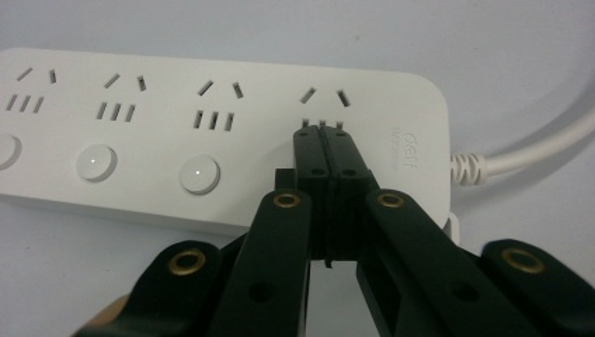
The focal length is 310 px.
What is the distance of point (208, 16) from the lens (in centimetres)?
17.9

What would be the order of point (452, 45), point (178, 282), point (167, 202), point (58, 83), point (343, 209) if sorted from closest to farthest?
point (178, 282) → point (343, 209) → point (167, 202) → point (58, 83) → point (452, 45)

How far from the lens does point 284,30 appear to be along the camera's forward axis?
0.171 meters

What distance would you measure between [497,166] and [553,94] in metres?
0.065

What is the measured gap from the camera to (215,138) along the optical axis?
4.64 inches

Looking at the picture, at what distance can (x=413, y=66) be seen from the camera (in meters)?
0.157

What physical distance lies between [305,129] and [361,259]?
0.052 metres

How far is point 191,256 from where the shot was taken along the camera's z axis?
0.208 ft

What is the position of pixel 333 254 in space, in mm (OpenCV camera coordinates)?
(10, 24, 85)

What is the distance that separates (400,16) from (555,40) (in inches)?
3.07

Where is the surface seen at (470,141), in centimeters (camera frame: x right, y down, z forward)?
(8.1, -1.3, 14.1)

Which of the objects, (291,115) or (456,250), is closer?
(456,250)

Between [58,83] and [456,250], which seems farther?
[58,83]

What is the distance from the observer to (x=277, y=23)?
173 millimetres

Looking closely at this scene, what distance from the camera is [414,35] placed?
16.3 centimetres

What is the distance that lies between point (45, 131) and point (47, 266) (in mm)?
62

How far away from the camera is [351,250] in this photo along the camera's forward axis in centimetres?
8.5

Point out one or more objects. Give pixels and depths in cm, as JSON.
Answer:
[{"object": "end socket", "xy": [323, 98], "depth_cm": 12.0}]
